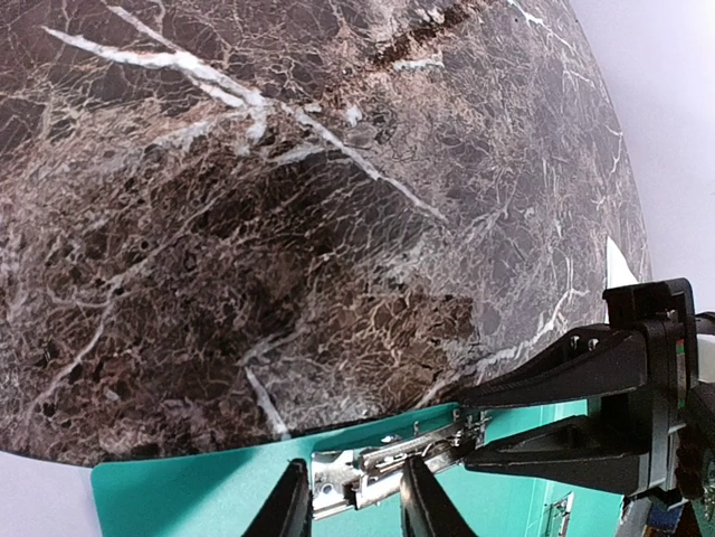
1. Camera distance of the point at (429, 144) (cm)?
Approx. 16.4 centimetres
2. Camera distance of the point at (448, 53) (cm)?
Approx. 18.4 centimetres
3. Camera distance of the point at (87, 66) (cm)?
Approx. 8.3 centimetres
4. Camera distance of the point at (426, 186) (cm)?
Approx. 16.0 centimetres
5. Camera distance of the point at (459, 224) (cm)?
Approx. 17.2 centimetres
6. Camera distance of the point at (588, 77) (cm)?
Approx. 37.8 centimetres
